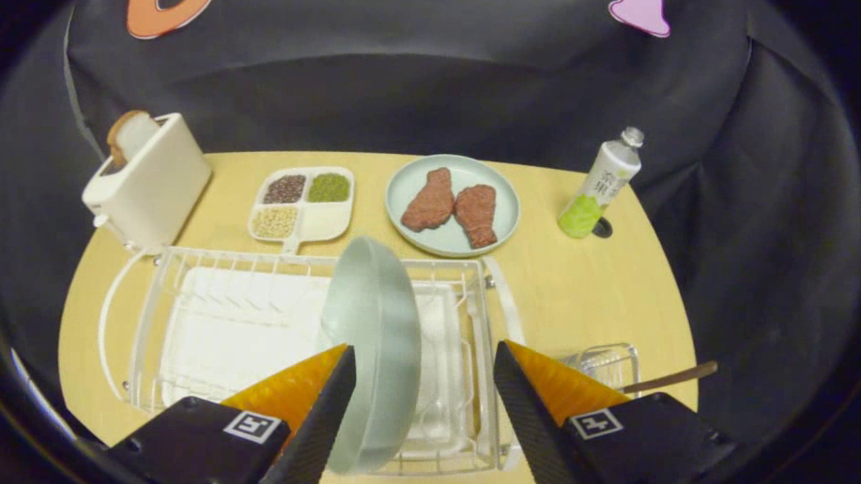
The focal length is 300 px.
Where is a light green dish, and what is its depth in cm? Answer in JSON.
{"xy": [442, 241], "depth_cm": 42.4}
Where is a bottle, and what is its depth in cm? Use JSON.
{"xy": [618, 161], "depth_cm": 32.0}
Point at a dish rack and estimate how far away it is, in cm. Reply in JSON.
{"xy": [234, 302], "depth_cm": 31.7}
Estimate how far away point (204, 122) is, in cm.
51.2
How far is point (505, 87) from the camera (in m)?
0.511
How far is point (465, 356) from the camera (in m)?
0.315
